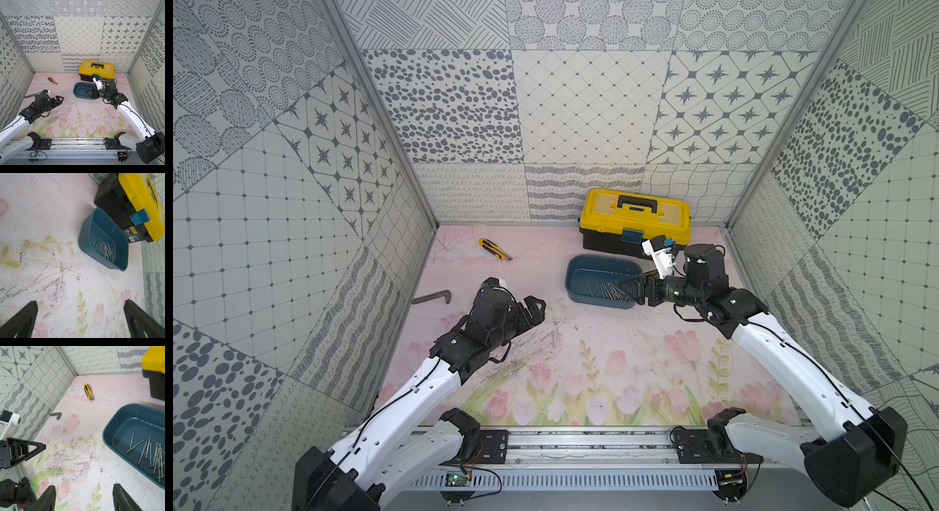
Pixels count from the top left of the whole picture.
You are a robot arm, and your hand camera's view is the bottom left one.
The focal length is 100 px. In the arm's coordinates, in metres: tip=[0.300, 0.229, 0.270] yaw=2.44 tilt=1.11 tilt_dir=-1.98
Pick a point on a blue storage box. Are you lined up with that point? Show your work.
Blue storage box: pixel (110, 426)
Going straight down, the gripper lands at: (129, 497)
Offset right in the image ≈ -0.011 m
Offset up in the image ≈ 0.204 m
Image right, in the arm's axes = (cos(yaw), sin(yaw)) = (cos(2.44), sin(2.44)) = (-0.764, 0.645)
Image up, in the arm's axes = (-sin(yaw), cos(yaw)) = (-0.645, -0.764)
Move = offset right × image right + offset up × image up = -0.011 × (-0.764, 0.645) + 0.204 × (-0.645, -0.764) = (-0.123, -0.163) m
New position = tip + move = (0.300, 0.229) + (-0.123, -0.163) = (0.177, 0.066) m
Length of the move = √((-0.123)² + (-0.163)²) = 0.204 m
Lined up (within 0.02 m)? 0.204 ≥ 0.02, so no
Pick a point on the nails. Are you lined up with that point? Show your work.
Nails: pixel (161, 463)
Going straight down, the gripper lands at: (129, 497)
Offset right in the image ≈ 0.101 m
Offset up in the image ≈ 0.075 m
Image right, in the arm's axes = (cos(yaw), sin(yaw)) = (cos(2.44), sin(2.44)) = (-0.764, 0.645)
Image up, in the arm's axes = (-sin(yaw), cos(yaw)) = (-0.645, -0.764)
Move = offset right × image right + offset up × image up = 0.101 × (-0.764, 0.645) + 0.075 × (-0.645, -0.764) = (-0.126, 0.008) m
New position = tip + move = (0.300, 0.229) + (-0.126, 0.008) = (0.174, 0.237) m
Length of the move = √((-0.126)² + 0.008²) = 0.126 m
Lined up (within 0.02 m)? 0.126 ≥ 0.02, so no
